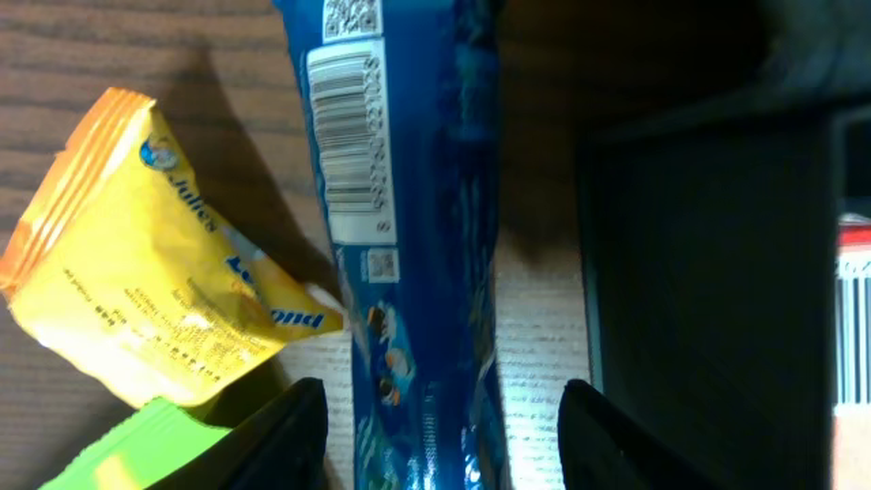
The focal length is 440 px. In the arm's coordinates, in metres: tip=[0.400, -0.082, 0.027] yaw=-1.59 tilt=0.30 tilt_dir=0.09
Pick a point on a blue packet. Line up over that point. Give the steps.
Blue packet: pixel (395, 59)
Going straight down, the gripper lands at: (434, 401)
Gap right in the image ~ -0.006 m
Gap up in the image ~ 0.067 m
Image right, in the arm's axes = (cos(yaw), sin(yaw)) = (cos(-1.59), sin(-1.59)) = (-0.019, -1.000)
Image up, in the arm's axes = (-sin(yaw), cos(yaw)) = (1.000, -0.019)
Move = gap right * image right + gap up * image up = -0.006 * (-0.019, -1.000) + 0.067 * (1.000, -0.019) = (0.067, 0.005) m
Goal = tip + move = (0.400, -0.082) + (0.067, 0.005) = (0.467, -0.077) m
Distance to move = sqrt(0.067**2 + 0.005**2) = 0.067 m
Already lined up (within 0.02 m)? 0.067 >= 0.02, so no
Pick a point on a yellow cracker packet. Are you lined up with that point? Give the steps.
Yellow cracker packet: pixel (143, 290)
Going straight down, the gripper lands at: (434, 401)
Gap right in the image ~ -0.062 m
Gap up in the image ~ 0.023 m
Image right, in the arm's axes = (cos(yaw), sin(yaw)) = (cos(-1.59), sin(-1.59)) = (-0.019, -1.000)
Image up, in the arm's axes = (-sin(yaw), cos(yaw)) = (1.000, -0.019)
Move = gap right * image right + gap up * image up = -0.062 * (-0.019, -1.000) + 0.023 * (1.000, -0.019) = (0.024, 0.062) m
Goal = tip + move = (0.400, -0.082) + (0.024, 0.062) = (0.424, -0.020) m
Distance to move = sqrt(0.024**2 + 0.062**2) = 0.066 m
Lined up (within 0.02 m)? 0.066 >= 0.02, so no
